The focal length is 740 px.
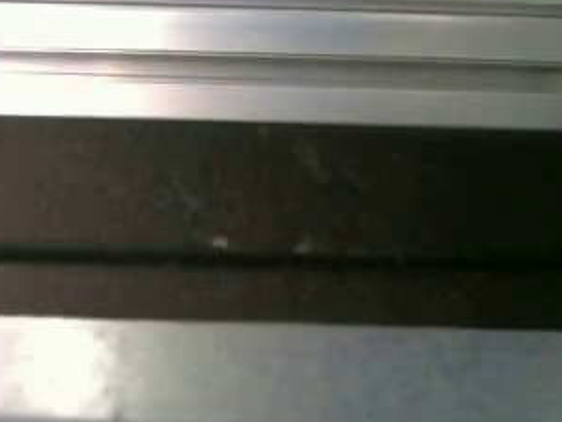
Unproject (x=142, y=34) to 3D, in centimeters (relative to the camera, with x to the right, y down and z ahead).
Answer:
(-4.2, -5.4, 23.2)

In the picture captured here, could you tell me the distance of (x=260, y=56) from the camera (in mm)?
229

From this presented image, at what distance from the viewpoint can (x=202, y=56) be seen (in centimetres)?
23.1

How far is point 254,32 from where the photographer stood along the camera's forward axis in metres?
0.228

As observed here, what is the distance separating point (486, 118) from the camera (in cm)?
22.1

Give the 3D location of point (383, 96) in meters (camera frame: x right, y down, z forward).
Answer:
(0.032, -0.035, 0.225)

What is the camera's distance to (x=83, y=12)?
9.17 inches

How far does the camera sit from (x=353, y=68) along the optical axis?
227 mm

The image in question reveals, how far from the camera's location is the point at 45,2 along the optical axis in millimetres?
234

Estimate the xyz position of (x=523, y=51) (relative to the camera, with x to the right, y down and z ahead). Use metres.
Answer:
(0.075, -0.049, 0.219)

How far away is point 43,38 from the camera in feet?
0.767

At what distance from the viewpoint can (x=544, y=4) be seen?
217mm

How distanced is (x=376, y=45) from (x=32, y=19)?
105 mm
